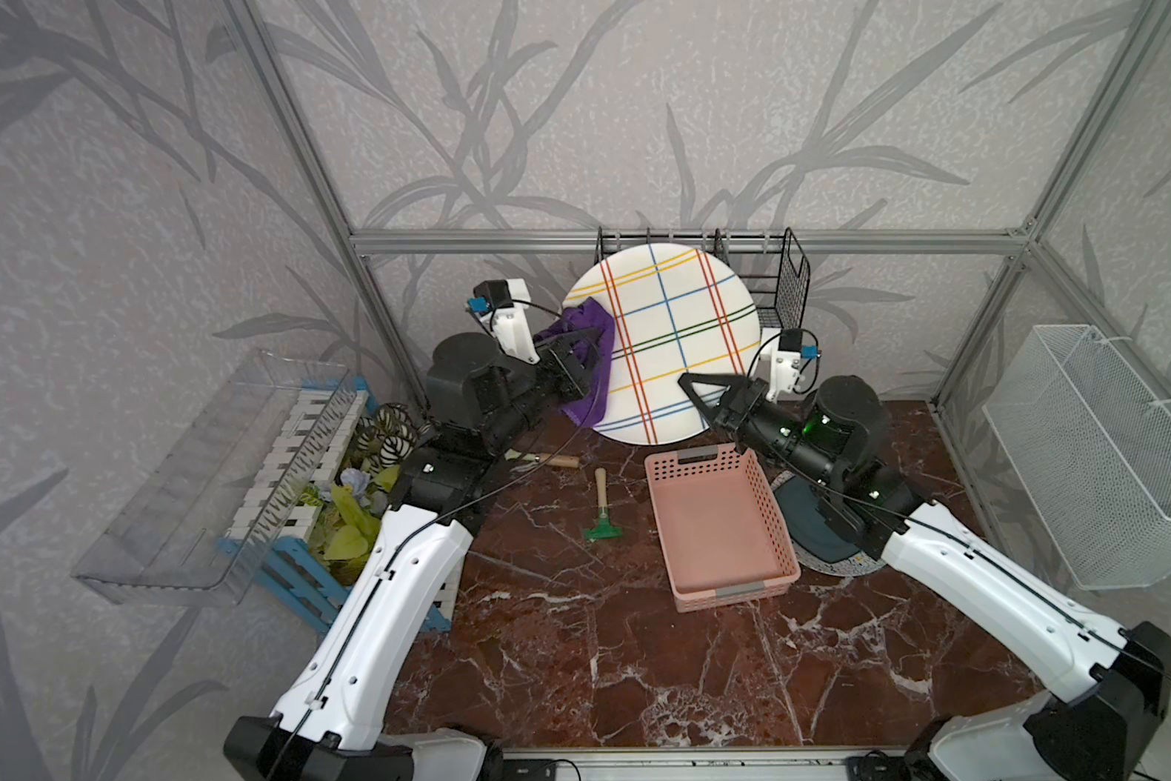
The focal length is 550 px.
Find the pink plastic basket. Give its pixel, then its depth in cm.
(721, 524), 100.2 cm
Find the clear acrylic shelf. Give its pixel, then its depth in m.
(218, 490), 0.709 m
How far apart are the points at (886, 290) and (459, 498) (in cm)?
93.0
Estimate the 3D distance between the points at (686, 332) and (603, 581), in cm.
49.8
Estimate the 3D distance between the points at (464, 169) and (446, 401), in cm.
61.1
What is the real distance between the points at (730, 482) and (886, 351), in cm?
46.3
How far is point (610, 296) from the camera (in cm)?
67.6
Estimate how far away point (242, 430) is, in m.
0.74
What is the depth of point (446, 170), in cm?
88.5
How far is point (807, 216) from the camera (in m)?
0.95
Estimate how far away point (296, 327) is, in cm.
86.2
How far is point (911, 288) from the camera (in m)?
1.07
